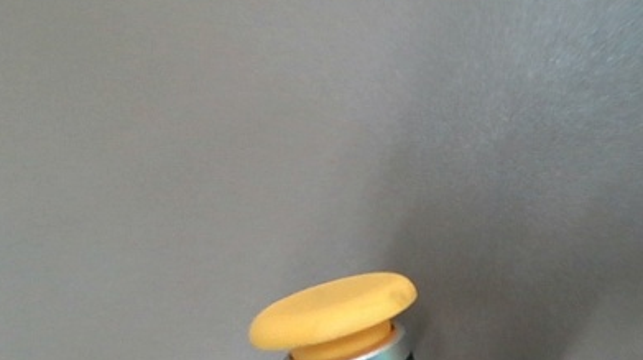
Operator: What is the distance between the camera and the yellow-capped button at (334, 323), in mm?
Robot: The camera is 135 mm from the yellow-capped button at (334, 323).
